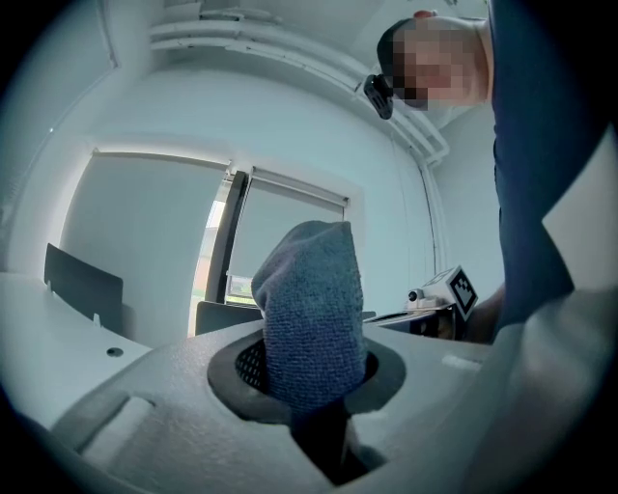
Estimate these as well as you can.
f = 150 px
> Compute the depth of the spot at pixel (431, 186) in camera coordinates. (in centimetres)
139.9 centimetres
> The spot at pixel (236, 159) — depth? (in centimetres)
80.8 centimetres
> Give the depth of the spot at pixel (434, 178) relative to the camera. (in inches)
57.2 inches
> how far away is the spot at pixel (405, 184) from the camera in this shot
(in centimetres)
123.5 centimetres
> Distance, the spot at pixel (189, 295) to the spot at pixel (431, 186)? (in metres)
2.441 metres
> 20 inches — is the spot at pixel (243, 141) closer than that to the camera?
no
